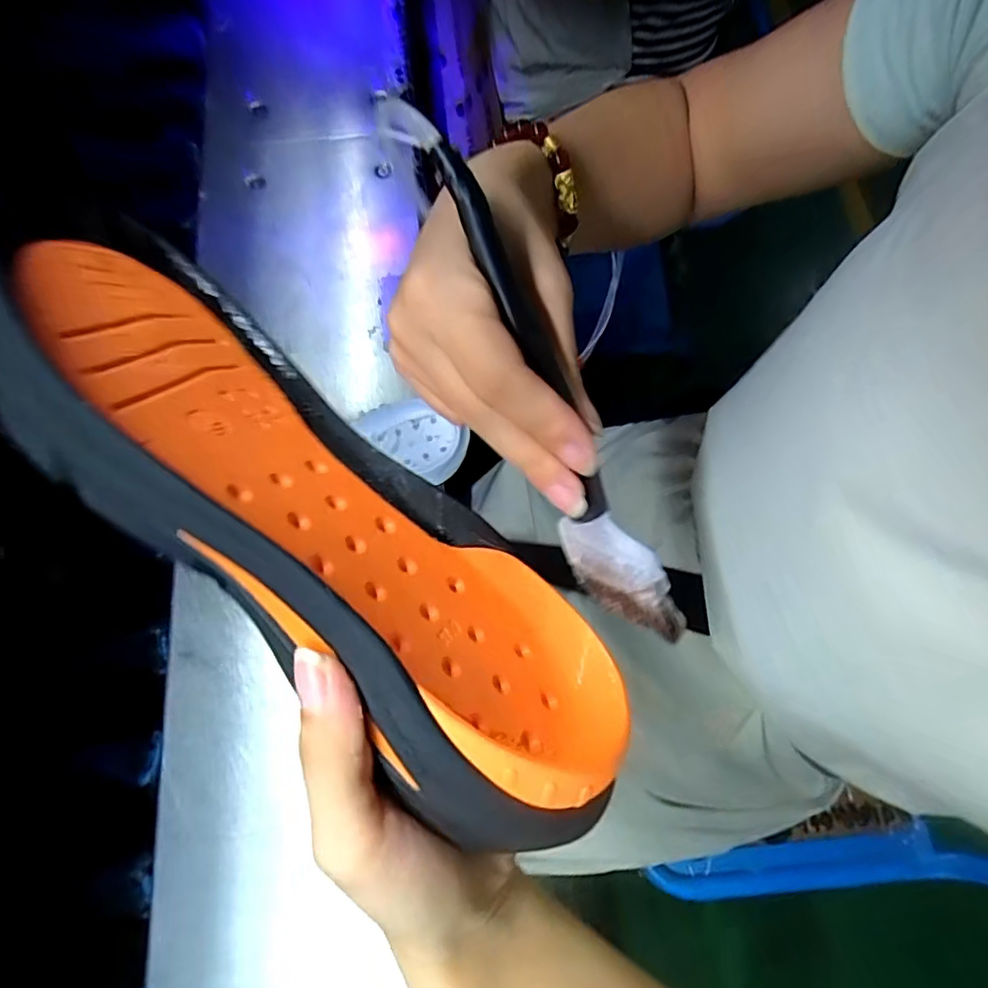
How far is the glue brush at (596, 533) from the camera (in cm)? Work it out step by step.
Edges: (391, 98), (646, 626)
Actual span parallel to the image plane ≈ 19.9 cm
Apparent span = sqrt((646 - 391)^2 + (626 - 98)^2) = 586 px
Focal length ≈ 580 px
Depth = focal length * actual span / apparent span = 580 * 19.9 / 586 = 19.7 cm
